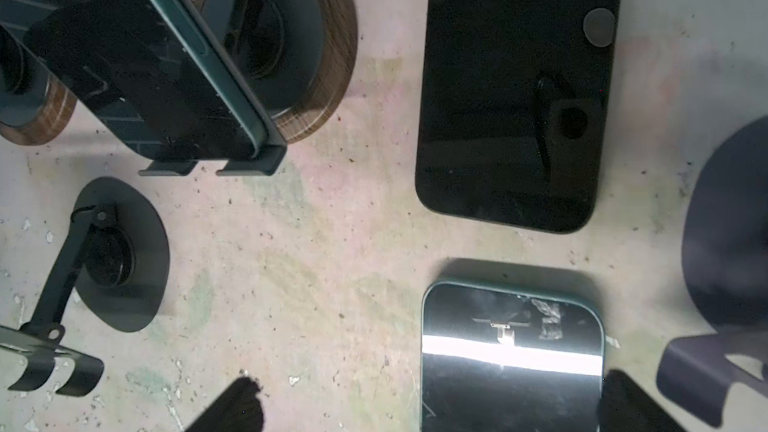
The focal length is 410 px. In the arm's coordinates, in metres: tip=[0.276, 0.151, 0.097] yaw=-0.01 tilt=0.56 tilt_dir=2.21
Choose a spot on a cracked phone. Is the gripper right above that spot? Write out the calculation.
Cracked phone: at (513, 347)
Spot straight below the gripper: (486, 287)
Offset right in the picture: about 0.011 m
Offset up in the picture: about -0.021 m
Picture right, in the arm's axes = (cos(yaw), sin(yaw)) = (cos(-0.01), sin(-0.01)) = (1.000, -0.010)
Picture up, in the arm's axes = (-sin(yaw), cos(yaw)) = (0.010, 1.000)
Move = offset right * picture right + offset up * picture up = 0.011 * (1.000, -0.010) + (-0.021) * (0.010, 1.000) = (0.011, -0.021) m
New position = tip + move = (0.276, 0.151) + (0.011, -0.021) = (0.287, 0.130) m
Length of the move = sqrt(0.011^2 + (-0.021)^2) = 0.024 m
Lined up (within 0.02 m)? 0.024 >= 0.02, so no
